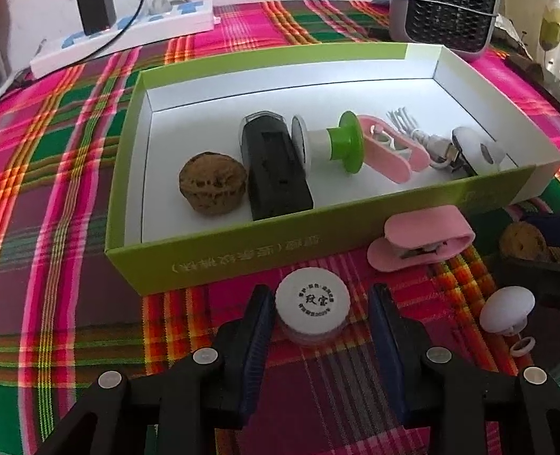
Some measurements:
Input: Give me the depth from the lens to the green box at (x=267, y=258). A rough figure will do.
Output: 0.13 m
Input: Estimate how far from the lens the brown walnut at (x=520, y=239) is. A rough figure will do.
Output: 0.12 m
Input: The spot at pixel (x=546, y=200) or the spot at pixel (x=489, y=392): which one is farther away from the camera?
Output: the spot at pixel (x=546, y=200)
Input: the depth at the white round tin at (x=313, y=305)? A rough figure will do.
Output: 0.11 m
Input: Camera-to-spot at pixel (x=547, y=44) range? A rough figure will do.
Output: 0.30 m
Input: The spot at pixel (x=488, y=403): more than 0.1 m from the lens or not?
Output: no
